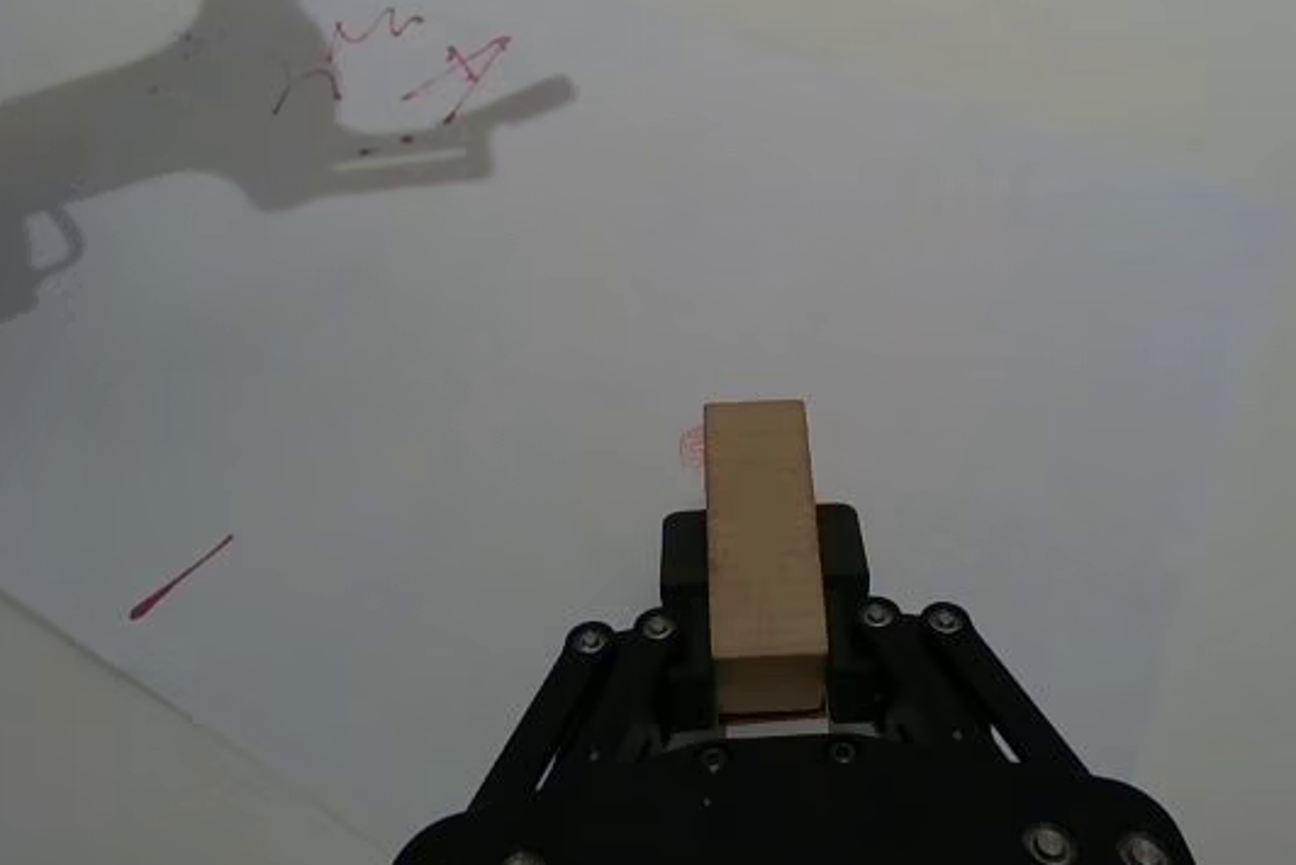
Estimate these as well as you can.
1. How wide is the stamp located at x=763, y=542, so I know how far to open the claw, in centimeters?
1.8
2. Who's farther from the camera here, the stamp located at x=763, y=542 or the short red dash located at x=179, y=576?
short red dash
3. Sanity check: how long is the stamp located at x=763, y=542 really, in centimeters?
5.1
